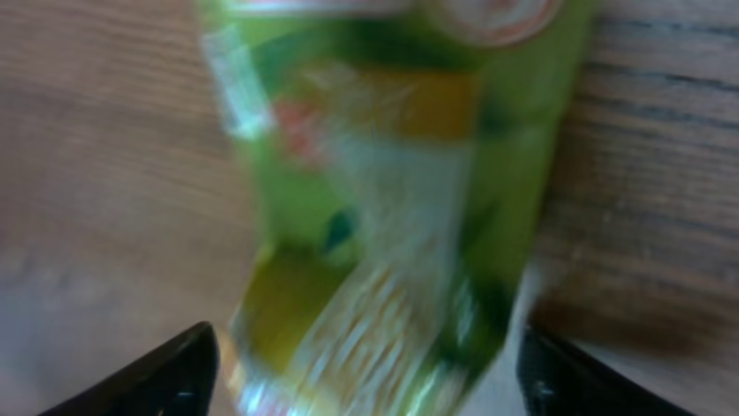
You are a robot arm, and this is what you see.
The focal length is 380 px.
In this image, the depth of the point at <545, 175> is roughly 85 mm.
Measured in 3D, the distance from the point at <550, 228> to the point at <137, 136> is 138 mm.
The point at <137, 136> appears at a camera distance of 134 mm.
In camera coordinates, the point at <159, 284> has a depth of 160 mm.
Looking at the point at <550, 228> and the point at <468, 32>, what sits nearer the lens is the point at <468, 32>.
